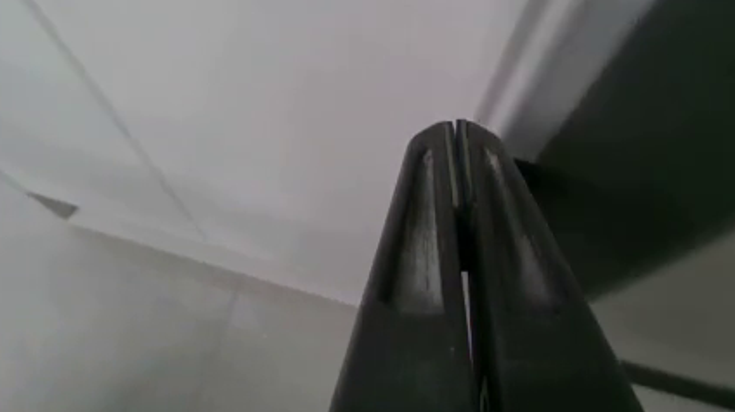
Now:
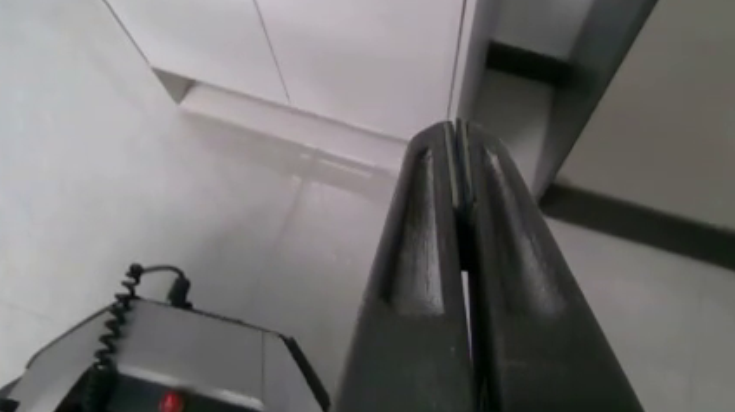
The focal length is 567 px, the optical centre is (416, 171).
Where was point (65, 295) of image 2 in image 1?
out of view
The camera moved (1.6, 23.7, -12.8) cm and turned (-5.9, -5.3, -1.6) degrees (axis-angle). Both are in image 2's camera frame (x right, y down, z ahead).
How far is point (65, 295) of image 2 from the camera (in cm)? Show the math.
In image 1: out of view, so can't triangulate
Estimated depth ≈ 98.9 cm
